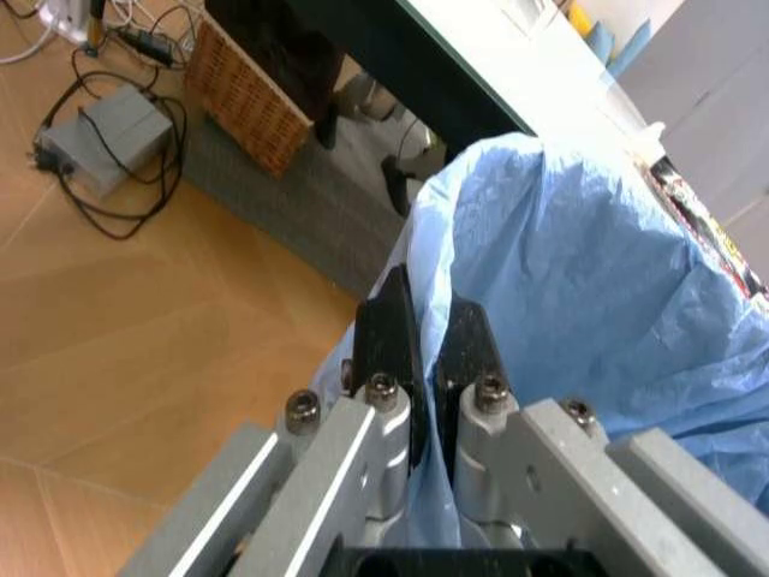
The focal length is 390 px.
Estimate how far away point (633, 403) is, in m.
0.198
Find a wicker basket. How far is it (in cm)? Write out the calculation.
Location: (238, 95)
Edges: (216, 121), (265, 73)
Size in the image = sqrt((265 - 216)^2 + (121 - 73)^2) = 69 px
Real size: about 17.2 cm
Distance = focal length * real size / size in the image = 390 * 17.2 / 69 = 97.2 cm
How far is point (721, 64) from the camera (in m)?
1.362
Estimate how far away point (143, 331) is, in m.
0.785
